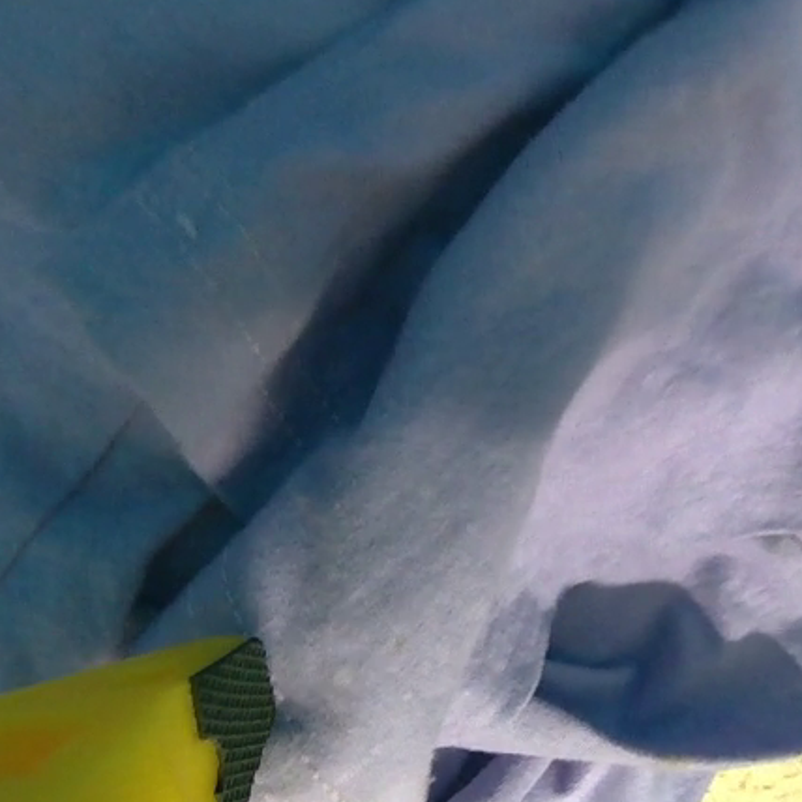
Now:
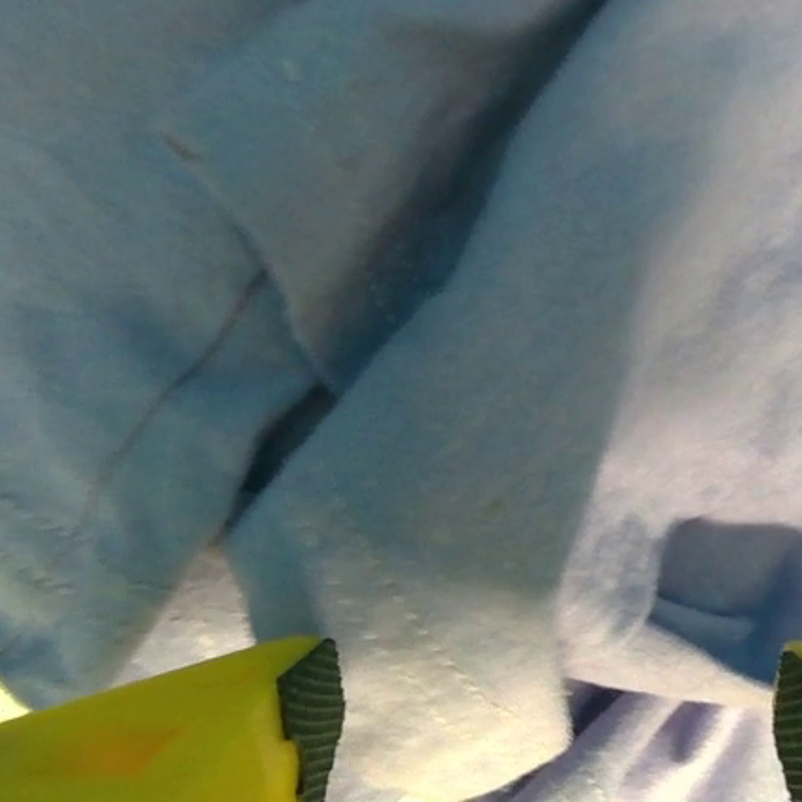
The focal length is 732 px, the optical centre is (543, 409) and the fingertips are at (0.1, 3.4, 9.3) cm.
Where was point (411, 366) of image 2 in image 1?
[319, 512]
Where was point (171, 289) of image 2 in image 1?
[47, 407]
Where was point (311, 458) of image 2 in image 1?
[207, 586]
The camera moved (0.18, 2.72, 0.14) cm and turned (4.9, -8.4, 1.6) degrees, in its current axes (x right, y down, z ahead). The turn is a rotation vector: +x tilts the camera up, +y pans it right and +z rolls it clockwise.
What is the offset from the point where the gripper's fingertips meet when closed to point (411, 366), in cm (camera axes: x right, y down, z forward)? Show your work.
In image 1: (319, 512)
Lens distortion: small
With the camera's turn undone = (319, 512) rotated by (-4.9, 8.4, -1.6) degrees = (433, 577)
Parallax in y = 577 - 366 = 211 px
Pixels from centre = 577 - 409 = 168 px
Depth = (focal length * move down - pixels from centre * move ahead) / parallax = (732 * 2.72 - 168 * 0.14) / 211 = (1991.04 - 23.52) / 211 = 1967.52 / 211 = 9.3 cm
Right of the camera = (x - centre x) * depth / focal length = (411 - 543) * 9.3 / 732 = -1.7 cm
Down from the camera = (y - centre y) * depth / focal length = (366 - 409) * 9.3 / 732 = -0.5 cm
Offset = (right, down, depth) - fingertips = (-1.7, -0.5, 9.3) - (0.1, 3.4, 9.3) = (-1.8, -3.9, 0.0) cm
Between the fingers? no
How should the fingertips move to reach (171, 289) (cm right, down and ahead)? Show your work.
In image 1: (47, 407)
Lens distortion: small
With the camera's turn undone = (47, 407) rotated by (-4.9, 8.4, -1.6) degrees = (190, 479)
Parallax in y = 479 - 289 = 190 px
Pixels from centre = 479 - 409 = 70 px
Depth = (focal length * move down - pixels from centre * move ahead) / parallax = (732 * 2.72 - 70 * 0.14) / 190 = (1991.04 - 9.8) / 190 = 1981.24 / 190 = 10.4 cm
Right of the camera = (x - centre x) * depth / focal length = (171 - 543) * 10.4 / 732 = -5.3 cm
Down from the camera = (y - centre y) * depth / focal length = (289 - 409) * 10.4 / 732 = -1.7 cm
Offset = (right, down, depth) - fingertips = (-5.3, -1.7, 10.4) - (0.1, 3.4, 9.3) = (-5.4, -5.1, 1.1) cm
Between the fingers? no
